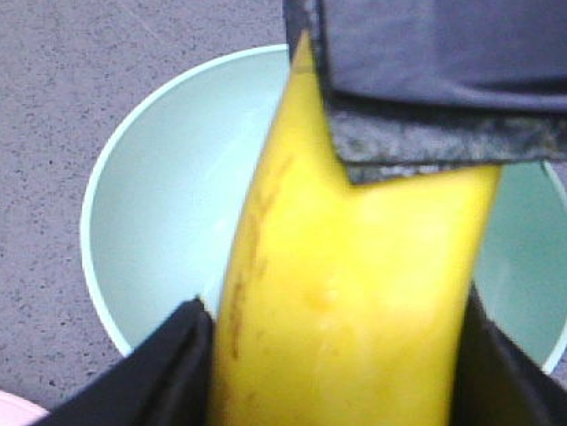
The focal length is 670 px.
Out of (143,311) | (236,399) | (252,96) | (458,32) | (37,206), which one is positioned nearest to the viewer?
(458,32)

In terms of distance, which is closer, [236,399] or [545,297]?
[236,399]

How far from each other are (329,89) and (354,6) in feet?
0.03

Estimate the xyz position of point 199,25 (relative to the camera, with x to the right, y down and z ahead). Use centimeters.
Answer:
(-5.8, -13.1, 47.7)

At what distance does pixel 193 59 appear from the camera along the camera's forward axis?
0.46 m

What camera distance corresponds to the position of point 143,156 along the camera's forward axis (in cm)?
29.4

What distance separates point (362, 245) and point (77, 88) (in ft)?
1.24

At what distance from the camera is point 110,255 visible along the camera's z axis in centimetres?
26.2

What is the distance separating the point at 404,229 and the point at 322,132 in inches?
0.70

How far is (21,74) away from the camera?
1.435 ft

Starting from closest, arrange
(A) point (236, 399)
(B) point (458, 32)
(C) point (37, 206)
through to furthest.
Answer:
(B) point (458, 32) → (A) point (236, 399) → (C) point (37, 206)

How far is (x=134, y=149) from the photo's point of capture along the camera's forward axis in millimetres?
288

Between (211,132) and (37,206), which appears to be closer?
(211,132)

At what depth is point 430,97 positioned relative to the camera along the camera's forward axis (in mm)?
79

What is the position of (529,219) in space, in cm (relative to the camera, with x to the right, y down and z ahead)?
(11.1, 0.3, 29.6)

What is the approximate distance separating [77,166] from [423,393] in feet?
1.09

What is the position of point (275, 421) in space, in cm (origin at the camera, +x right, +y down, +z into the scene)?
(-0.1, 3.0, 9.7)

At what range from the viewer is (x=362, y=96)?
8.0cm

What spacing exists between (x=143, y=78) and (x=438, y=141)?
382 millimetres

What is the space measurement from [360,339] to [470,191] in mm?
26

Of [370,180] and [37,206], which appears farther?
[37,206]

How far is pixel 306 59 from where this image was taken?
9.7cm

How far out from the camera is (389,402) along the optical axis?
0.10 metres
